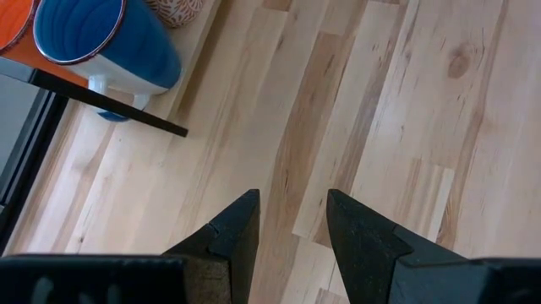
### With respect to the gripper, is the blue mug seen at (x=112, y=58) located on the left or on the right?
Left.

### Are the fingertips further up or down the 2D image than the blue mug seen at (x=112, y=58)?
Down.

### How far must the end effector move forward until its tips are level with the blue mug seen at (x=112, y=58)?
0.125 metres.

